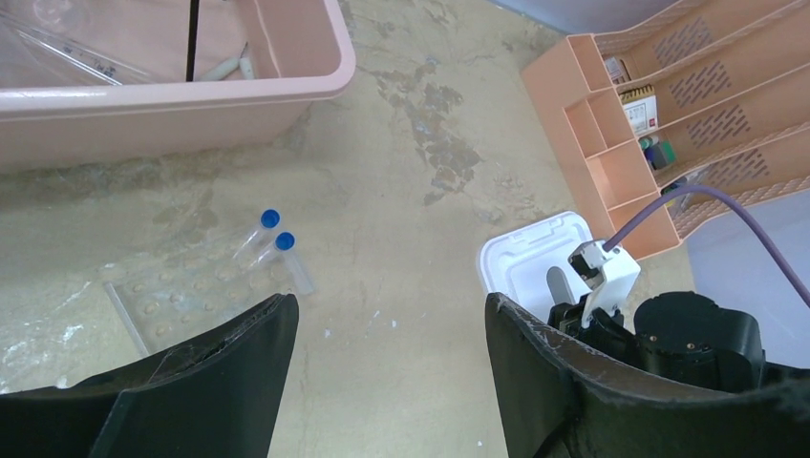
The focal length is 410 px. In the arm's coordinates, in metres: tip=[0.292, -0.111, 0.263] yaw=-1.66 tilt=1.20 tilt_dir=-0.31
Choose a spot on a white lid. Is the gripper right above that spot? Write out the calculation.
White lid: at (519, 257)
Spot straight below the gripper: (257, 338)
Error right in the image ≈ 0.303 m
Error up in the image ≈ 0.108 m
Image right, in the arm's axes = (cos(yaw), sin(yaw)) = (cos(-1.66), sin(-1.66)) = (-0.089, -0.996)
Image up, in the arm's axes = (-sin(yaw), cos(yaw)) = (0.996, -0.089)
Move = error right * image right + error up * image up = 0.303 * (-0.089, -0.996) + 0.108 * (0.996, -0.089) = (0.081, -0.311) m
Goal = tip + move = (0.292, -0.111) + (0.081, -0.311) = (0.373, -0.422) m
Distance to move = sqrt(0.081^2 + (-0.311)^2) = 0.321 m
Lined up (within 0.02 m)? 0.321 >= 0.02, so no
